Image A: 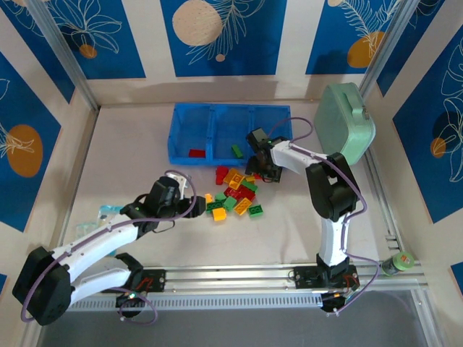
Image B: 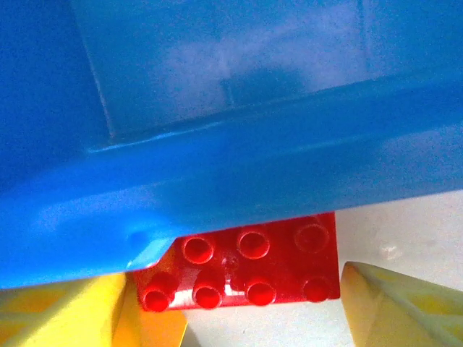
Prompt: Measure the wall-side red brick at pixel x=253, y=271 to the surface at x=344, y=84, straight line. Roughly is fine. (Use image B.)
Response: about 6 cm

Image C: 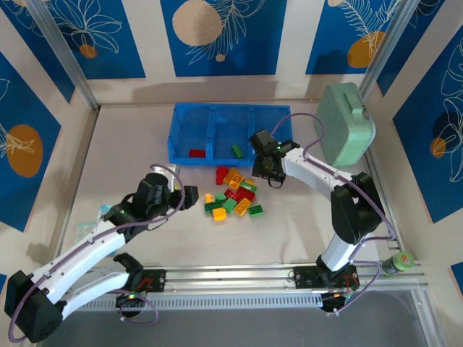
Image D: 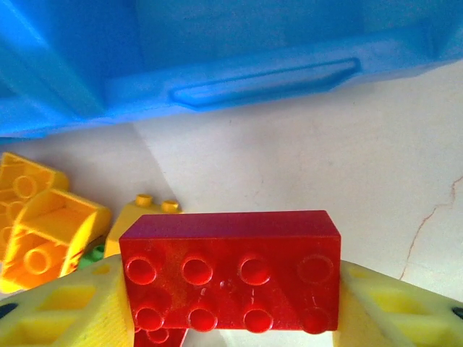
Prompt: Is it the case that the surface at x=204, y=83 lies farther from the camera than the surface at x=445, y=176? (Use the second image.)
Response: yes

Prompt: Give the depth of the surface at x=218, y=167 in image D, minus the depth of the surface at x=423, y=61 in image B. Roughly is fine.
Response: 9 cm

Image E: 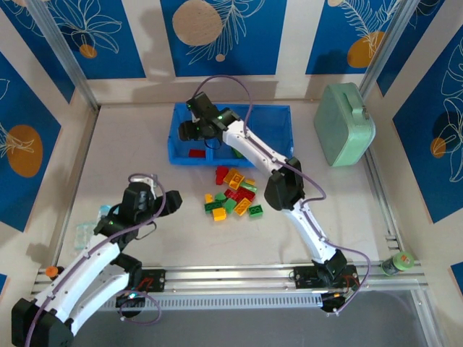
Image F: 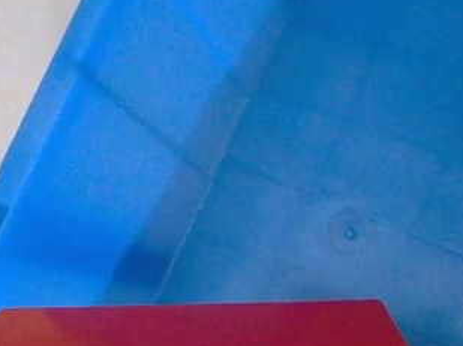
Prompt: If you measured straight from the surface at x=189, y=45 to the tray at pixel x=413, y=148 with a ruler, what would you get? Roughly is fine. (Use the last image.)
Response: about 10 cm

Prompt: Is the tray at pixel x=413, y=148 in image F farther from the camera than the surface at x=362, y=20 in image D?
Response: yes

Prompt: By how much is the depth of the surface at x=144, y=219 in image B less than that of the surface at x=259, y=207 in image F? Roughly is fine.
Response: 20 cm

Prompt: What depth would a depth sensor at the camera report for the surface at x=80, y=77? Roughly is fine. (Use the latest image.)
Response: about 16 cm

